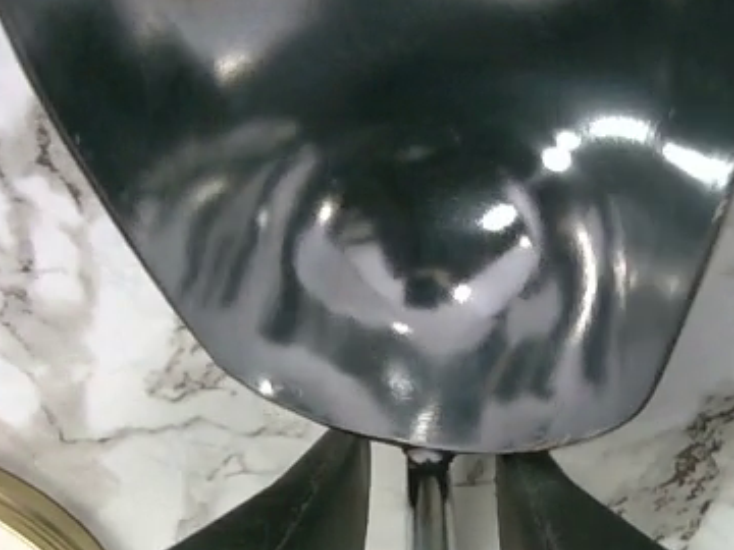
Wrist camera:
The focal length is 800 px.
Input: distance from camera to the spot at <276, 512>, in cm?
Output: About 9.6 cm from the camera.
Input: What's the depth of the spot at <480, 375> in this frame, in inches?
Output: The camera is 4.7 in from the spot at <480, 375>.
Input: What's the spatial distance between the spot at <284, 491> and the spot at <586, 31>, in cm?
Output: Around 7.1 cm.
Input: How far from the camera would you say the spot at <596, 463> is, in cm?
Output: Roughly 14.6 cm.
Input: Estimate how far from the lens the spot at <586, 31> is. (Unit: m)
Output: It's roughly 0.102 m from the lens.
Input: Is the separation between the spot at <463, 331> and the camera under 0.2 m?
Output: yes
